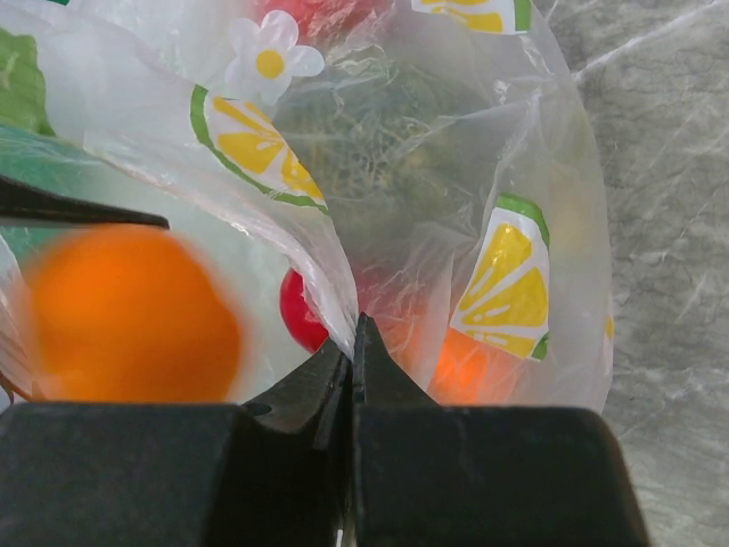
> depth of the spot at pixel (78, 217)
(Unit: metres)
The depth is 0.149 m.
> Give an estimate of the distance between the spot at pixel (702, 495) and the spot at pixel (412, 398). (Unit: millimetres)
~258 mm
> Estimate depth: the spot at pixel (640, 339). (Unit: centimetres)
I'd estimate 24.8 cm.
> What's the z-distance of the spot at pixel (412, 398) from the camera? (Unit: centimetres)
The camera is 8.2 cm from the spot at pixel (412, 398).
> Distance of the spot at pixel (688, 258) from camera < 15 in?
yep
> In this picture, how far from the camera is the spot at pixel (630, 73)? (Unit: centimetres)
Somewhere near 23.2 cm.
